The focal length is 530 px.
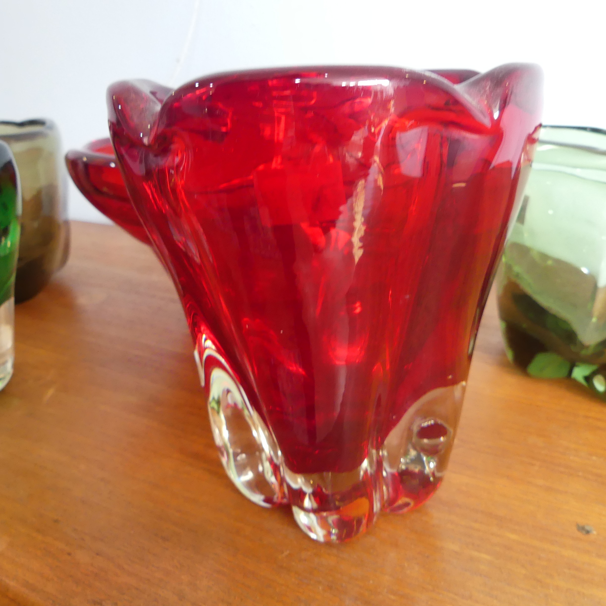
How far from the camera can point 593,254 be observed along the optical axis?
23 centimetres

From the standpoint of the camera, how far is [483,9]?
31 cm

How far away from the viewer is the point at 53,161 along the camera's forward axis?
337 mm

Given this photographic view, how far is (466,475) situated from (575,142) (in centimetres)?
14

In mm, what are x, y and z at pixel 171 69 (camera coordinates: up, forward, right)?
(180, 412, -102)

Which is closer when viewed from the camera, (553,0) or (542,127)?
(542,127)

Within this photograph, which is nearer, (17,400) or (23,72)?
(17,400)

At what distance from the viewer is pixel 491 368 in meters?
0.27

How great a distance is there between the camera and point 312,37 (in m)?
0.36

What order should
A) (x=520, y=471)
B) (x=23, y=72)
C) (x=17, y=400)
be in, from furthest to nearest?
(x=23, y=72), (x=17, y=400), (x=520, y=471)

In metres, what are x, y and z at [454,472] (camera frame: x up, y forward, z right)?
(-0.06, 0.20, 0.06)

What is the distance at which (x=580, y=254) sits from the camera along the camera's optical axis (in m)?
0.23

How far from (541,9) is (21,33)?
0.44 meters

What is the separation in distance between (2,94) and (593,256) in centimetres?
55

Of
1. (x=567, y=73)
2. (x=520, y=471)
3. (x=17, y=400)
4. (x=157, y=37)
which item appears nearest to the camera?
(x=520, y=471)

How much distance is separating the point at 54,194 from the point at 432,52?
26cm

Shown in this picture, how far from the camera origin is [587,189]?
222mm

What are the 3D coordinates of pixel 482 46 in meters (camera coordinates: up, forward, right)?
(0.16, 0.32, 0.11)

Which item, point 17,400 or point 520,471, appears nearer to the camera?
point 520,471

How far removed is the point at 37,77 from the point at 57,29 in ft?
0.18

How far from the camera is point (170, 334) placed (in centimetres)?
31

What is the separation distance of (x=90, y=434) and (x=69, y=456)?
0.01 m

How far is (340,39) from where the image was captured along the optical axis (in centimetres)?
35
